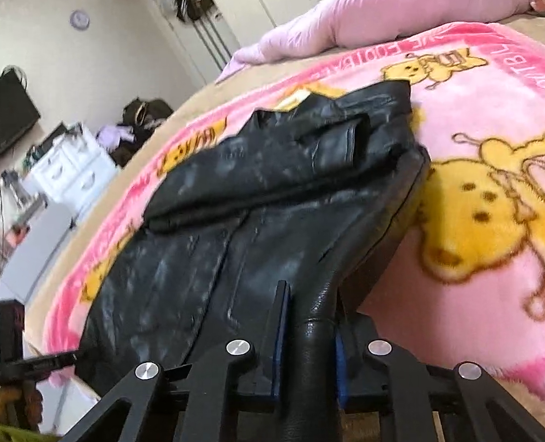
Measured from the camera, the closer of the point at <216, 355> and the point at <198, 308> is the point at <216, 355>.
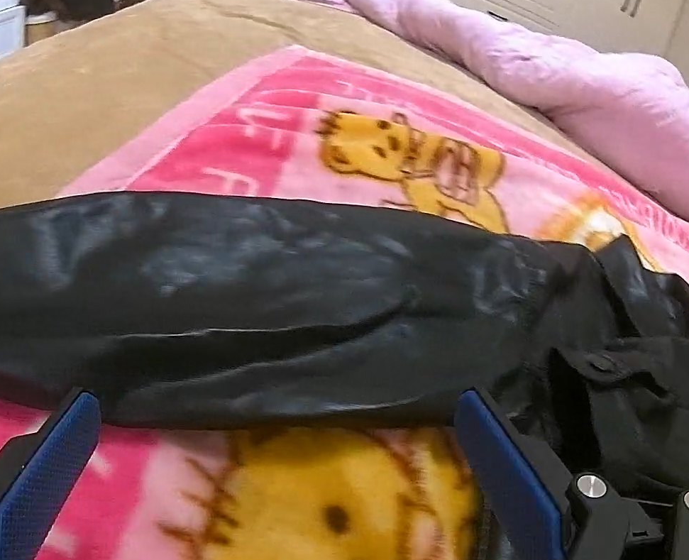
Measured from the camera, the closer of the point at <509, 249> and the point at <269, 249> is the point at <269, 249>.
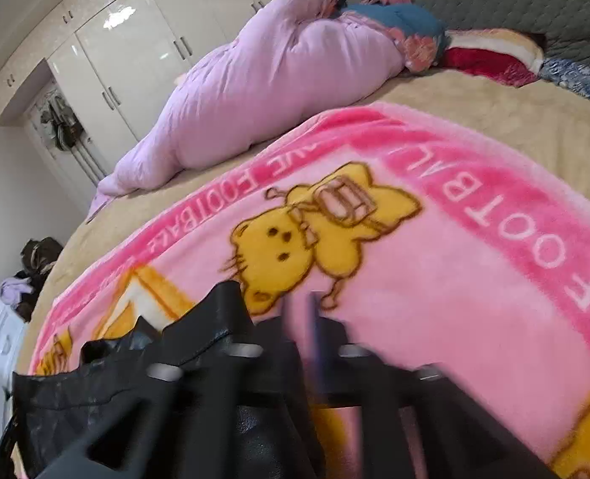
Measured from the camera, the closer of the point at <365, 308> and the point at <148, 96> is the point at <365, 308>.
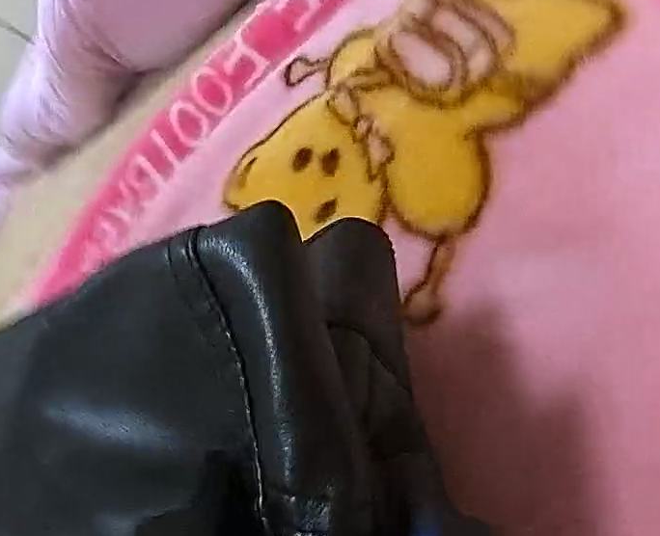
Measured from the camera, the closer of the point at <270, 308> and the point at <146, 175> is the point at <270, 308>.
